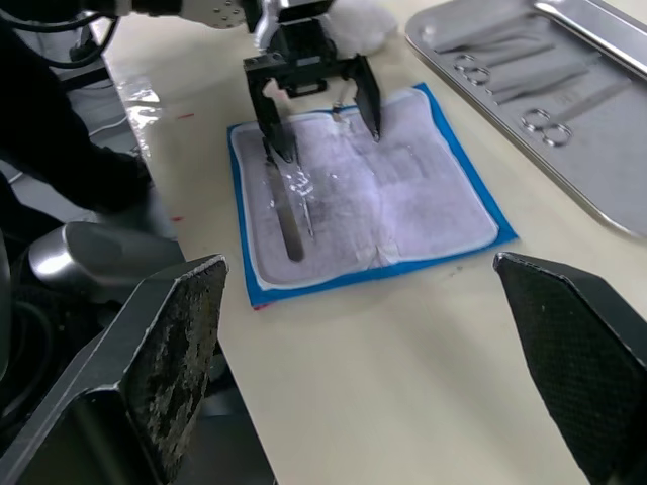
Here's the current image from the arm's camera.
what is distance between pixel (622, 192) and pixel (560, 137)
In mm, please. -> 64
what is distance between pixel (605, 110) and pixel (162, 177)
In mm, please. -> 381
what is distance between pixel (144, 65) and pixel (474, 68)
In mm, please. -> 324
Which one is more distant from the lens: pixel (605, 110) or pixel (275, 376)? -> pixel (605, 110)
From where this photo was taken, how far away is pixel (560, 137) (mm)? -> 323
